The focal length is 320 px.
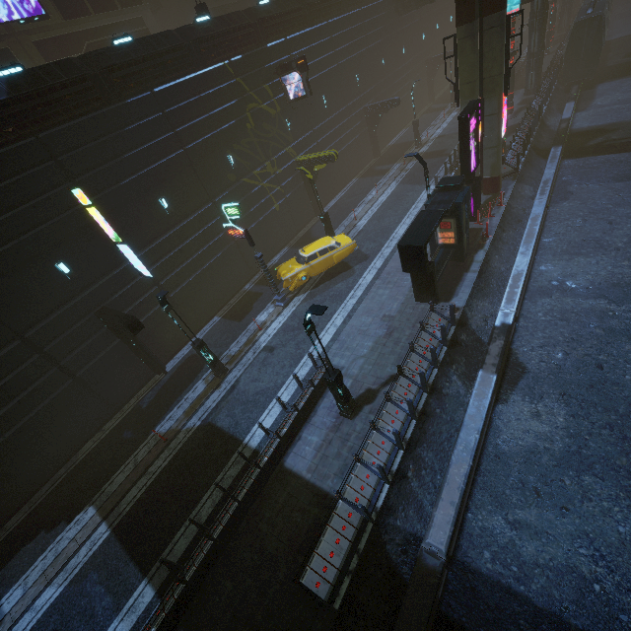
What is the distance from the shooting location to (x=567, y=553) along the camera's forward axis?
8.40 meters

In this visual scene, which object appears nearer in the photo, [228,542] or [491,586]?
[491,586]

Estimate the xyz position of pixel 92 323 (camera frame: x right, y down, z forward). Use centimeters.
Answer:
(-1101, 41, 1555)

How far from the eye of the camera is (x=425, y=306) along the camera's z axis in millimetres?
15305

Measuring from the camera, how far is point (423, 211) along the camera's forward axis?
14398 mm

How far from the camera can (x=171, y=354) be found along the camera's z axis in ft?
63.3

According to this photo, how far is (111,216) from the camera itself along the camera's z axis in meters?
15.7

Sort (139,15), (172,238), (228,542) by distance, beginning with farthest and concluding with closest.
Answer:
1. (139,15)
2. (172,238)
3. (228,542)

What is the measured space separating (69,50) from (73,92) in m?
17.2

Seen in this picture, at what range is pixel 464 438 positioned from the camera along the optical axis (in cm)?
1066

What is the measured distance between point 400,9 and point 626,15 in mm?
42267

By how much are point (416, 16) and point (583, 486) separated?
48.8m

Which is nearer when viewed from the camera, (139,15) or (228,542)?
(228,542)

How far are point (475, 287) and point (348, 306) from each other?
636cm

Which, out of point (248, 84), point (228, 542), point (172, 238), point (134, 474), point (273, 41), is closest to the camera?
point (228, 542)

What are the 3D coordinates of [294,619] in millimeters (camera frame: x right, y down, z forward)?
(-566, 8119, 8422)

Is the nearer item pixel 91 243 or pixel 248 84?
pixel 91 243

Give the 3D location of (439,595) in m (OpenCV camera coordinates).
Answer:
(3.32, 7.53, 8.47)

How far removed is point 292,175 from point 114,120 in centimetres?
1270

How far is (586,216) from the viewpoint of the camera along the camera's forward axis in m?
17.8

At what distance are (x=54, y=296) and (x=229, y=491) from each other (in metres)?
11.7

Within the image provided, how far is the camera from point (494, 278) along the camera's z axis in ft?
53.2

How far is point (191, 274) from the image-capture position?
19.4 m
